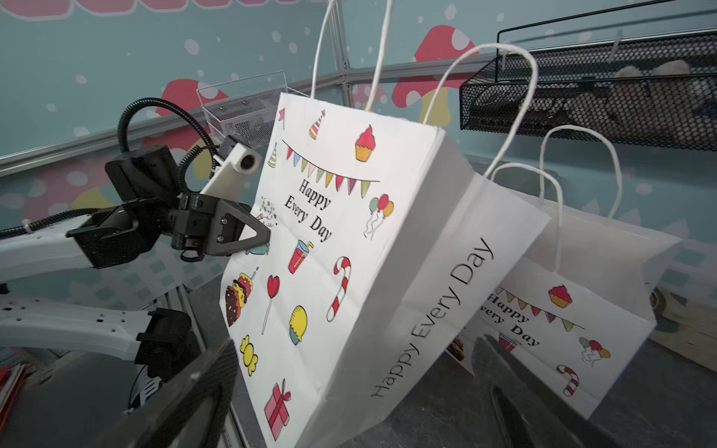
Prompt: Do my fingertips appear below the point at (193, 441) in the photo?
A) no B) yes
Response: A) no

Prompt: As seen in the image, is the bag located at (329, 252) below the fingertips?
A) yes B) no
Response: B) no

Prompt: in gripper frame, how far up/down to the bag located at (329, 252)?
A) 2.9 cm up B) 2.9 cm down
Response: B) 2.9 cm down

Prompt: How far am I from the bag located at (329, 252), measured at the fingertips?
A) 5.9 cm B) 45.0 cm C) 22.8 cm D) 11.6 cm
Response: D) 11.6 cm

